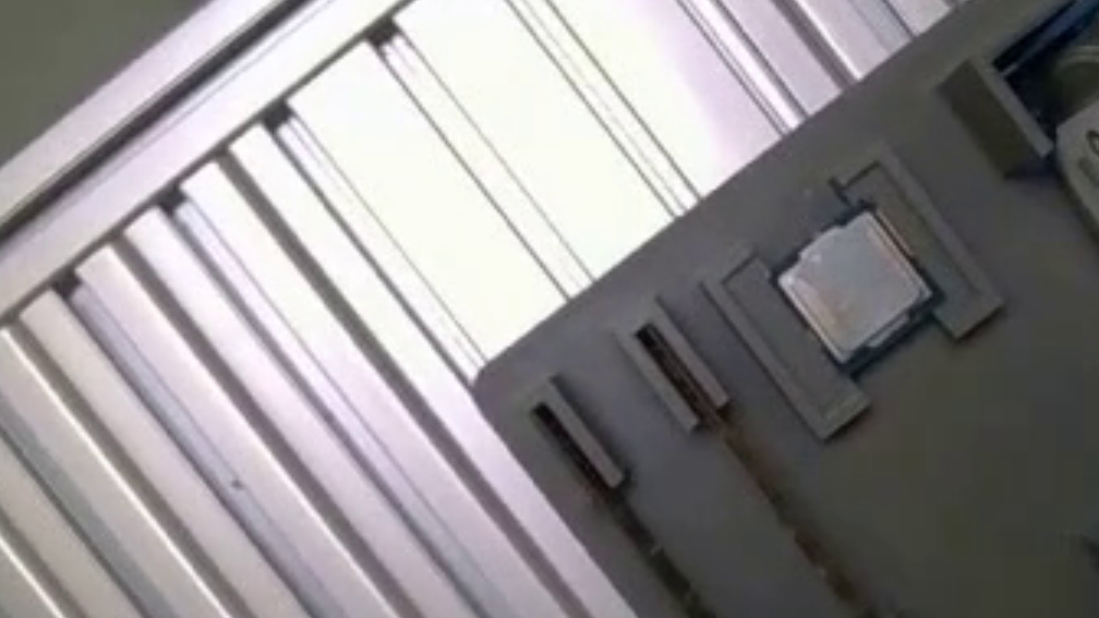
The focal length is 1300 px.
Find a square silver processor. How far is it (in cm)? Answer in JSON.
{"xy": [855, 286], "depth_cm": 35.8}
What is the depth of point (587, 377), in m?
0.368
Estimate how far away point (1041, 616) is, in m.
0.373
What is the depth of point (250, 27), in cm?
37.2
